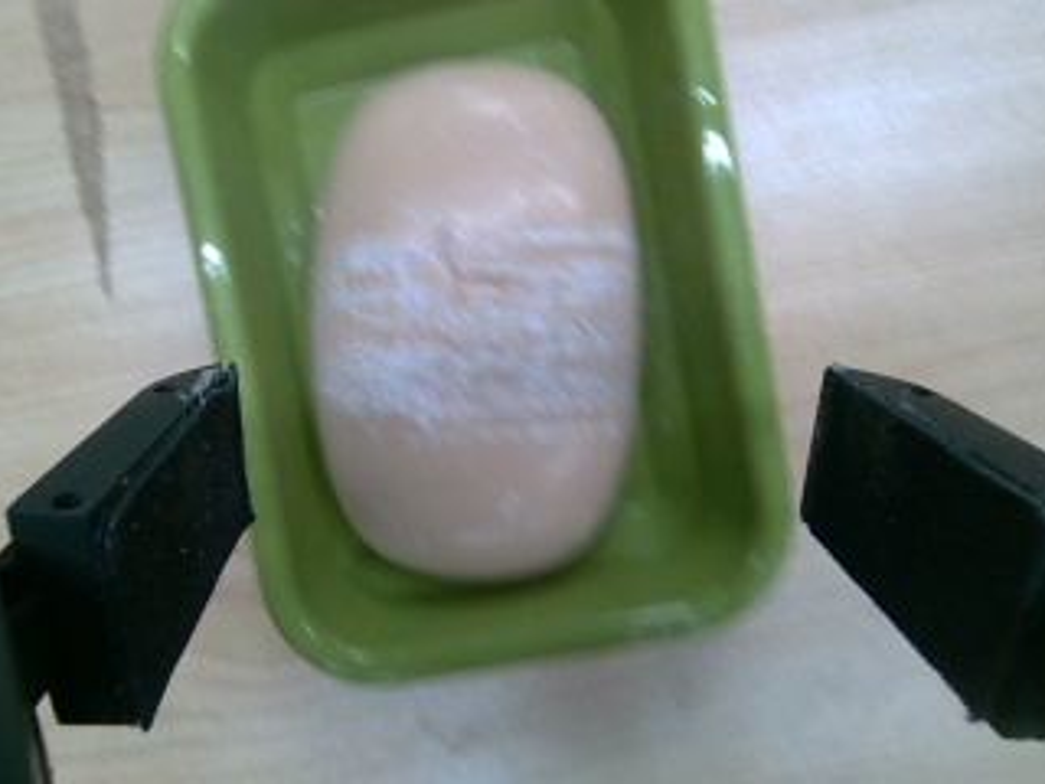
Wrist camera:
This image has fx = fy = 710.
Q: Is it false that the green dish at (272,63) sits left of the photo's centre?
A: No
Q: Say someone nudges the green dish at (272,63) straight away from the middle of the picture. Would it slide left or right?
A: Left
